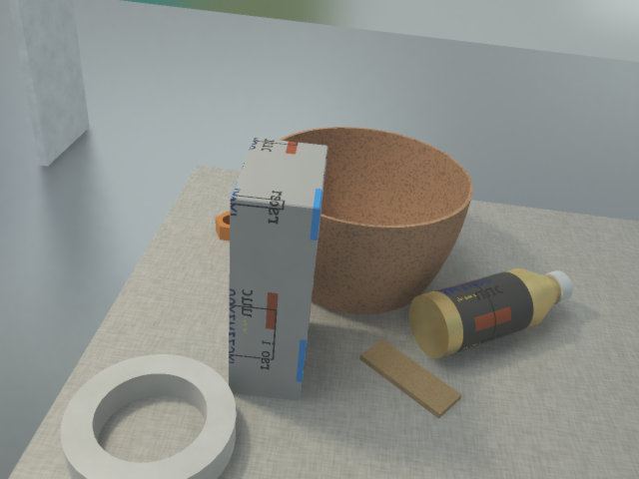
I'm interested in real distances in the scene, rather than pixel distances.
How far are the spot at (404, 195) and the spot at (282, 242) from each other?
11.9 inches
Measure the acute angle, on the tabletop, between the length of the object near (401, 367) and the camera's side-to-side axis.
45°
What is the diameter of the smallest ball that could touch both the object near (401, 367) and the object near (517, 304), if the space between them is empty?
0.6 inches
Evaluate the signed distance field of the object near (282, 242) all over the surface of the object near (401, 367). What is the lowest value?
1.8 inches
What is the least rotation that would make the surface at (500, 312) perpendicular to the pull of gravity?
55°
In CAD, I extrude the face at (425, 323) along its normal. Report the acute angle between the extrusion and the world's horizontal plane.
0°
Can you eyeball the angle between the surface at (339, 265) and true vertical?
8°
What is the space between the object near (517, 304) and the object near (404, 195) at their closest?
0.6 inches
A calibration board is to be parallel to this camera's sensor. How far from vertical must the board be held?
34°
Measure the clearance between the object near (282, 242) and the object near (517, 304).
3.4 inches
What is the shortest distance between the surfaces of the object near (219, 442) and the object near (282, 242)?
0.3 inches
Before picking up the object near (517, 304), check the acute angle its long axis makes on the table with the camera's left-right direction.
27°
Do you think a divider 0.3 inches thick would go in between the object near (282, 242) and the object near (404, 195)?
no
